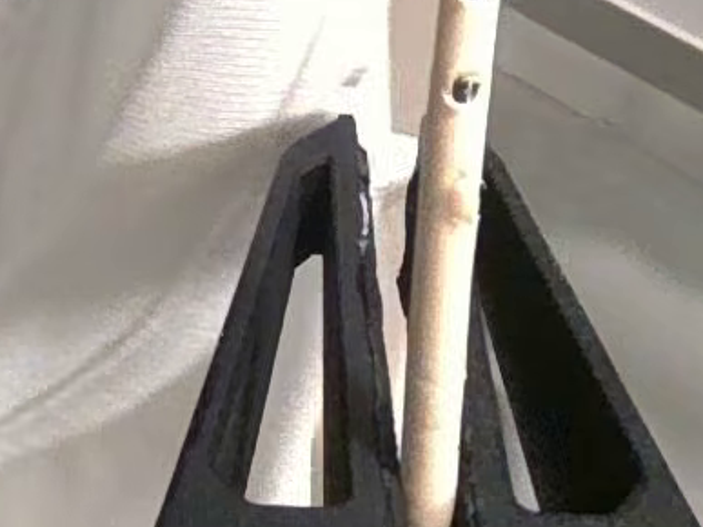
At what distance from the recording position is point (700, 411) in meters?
1.157

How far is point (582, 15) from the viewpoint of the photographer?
1.561 metres

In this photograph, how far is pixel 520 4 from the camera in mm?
1608

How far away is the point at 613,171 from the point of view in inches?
55.57

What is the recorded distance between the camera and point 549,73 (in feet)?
5.024

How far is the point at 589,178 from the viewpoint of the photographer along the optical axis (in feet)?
4.559
